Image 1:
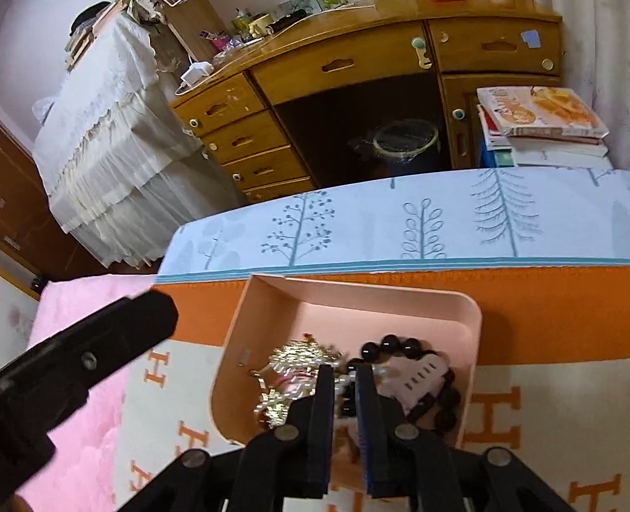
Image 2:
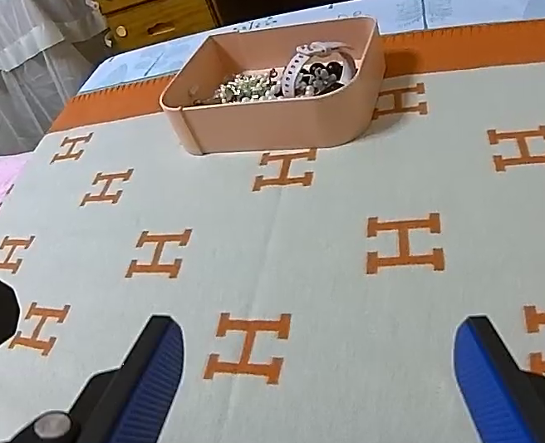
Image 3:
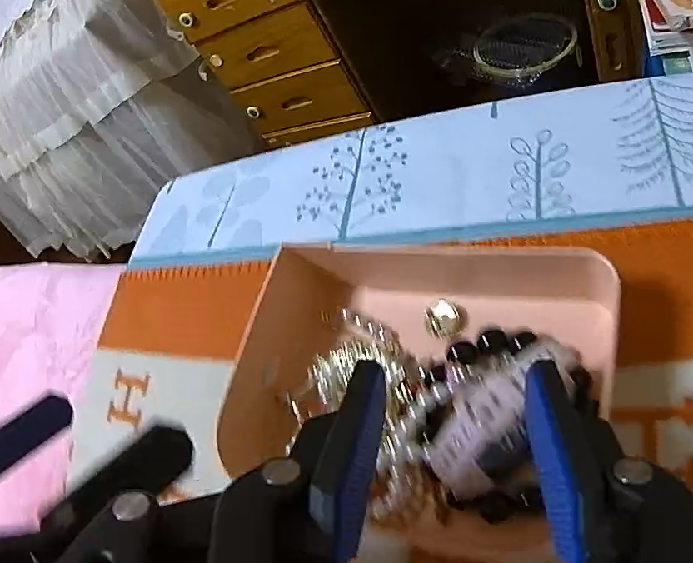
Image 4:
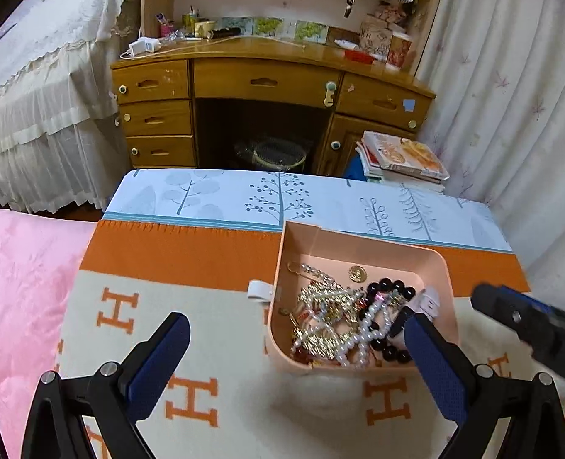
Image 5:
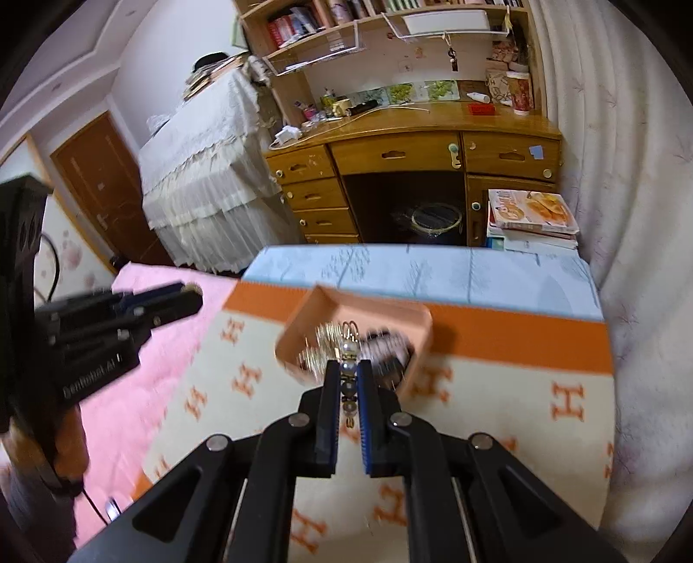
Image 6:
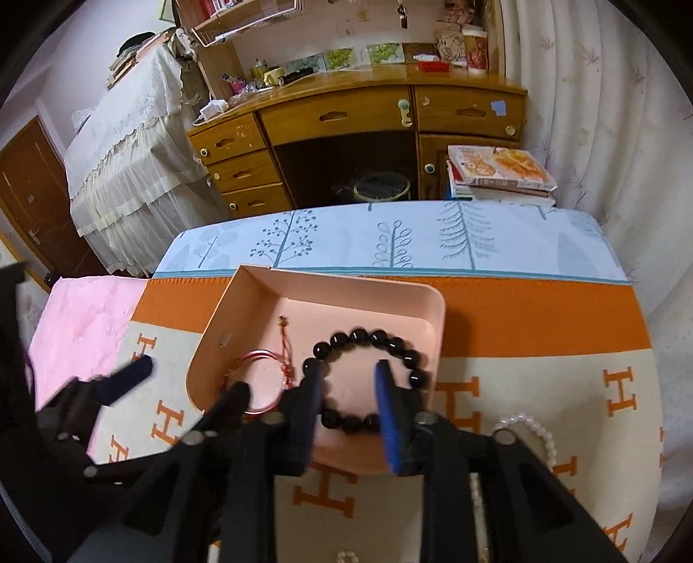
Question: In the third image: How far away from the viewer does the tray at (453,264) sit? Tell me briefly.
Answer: The tray at (453,264) is at a depth of 0.236 m.

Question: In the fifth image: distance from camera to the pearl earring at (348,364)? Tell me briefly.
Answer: In camera coordinates, the pearl earring at (348,364) has a depth of 0.126 m.

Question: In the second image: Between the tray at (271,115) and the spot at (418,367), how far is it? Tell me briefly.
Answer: The estimated distance from the tray at (271,115) to the spot at (418,367) is 0.215 m.

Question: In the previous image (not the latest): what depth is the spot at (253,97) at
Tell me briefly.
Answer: The camera sees the spot at (253,97) at a depth of 0.937 m.

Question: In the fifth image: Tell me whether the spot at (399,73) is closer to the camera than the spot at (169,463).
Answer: no

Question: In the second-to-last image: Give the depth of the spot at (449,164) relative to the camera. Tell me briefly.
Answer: Measured from the camera, the spot at (449,164) is 0.769 m away.

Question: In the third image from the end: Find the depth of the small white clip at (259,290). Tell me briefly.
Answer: In camera coordinates, the small white clip at (259,290) has a depth of 0.212 m.

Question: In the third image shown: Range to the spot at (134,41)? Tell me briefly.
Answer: The spot at (134,41) is at a depth of 1.030 m.

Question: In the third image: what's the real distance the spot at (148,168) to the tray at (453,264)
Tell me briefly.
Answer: The spot at (148,168) and the tray at (453,264) sit about 1.283 m from each other.

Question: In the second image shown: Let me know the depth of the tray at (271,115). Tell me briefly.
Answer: The depth of the tray at (271,115) is 0.374 m.

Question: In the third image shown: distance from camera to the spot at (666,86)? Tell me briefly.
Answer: The distance between the lens and the spot at (666,86) is 0.264 m.

